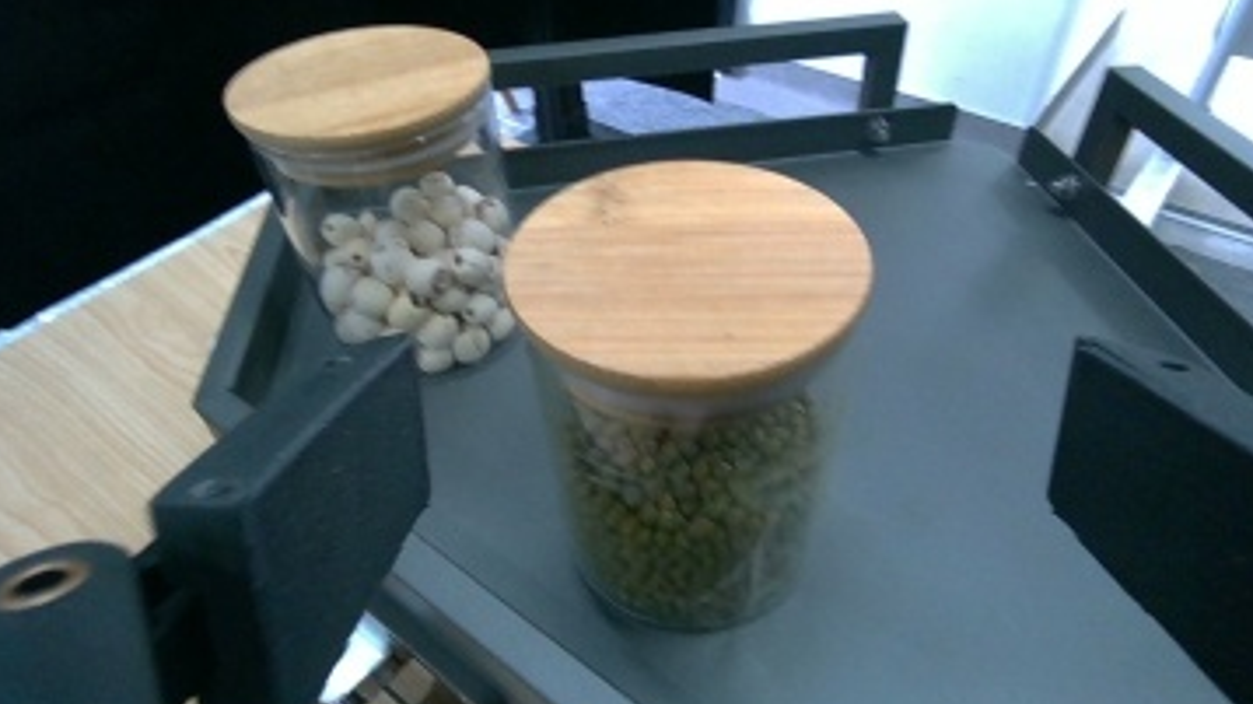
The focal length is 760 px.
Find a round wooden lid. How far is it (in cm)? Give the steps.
Position in the image: (355, 89)
Edges: (225, 104), (489, 71)
Span in pixels = sqrt((489 - 225)^2 + (104 - 71)^2) = 266 px
True span: about 6.5 cm
Distance = focal length * true span / span in pixels = 760 * 6.5 / 266 = 18.6 cm
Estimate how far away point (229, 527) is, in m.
0.060
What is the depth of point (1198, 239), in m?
1.499
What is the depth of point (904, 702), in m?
0.163
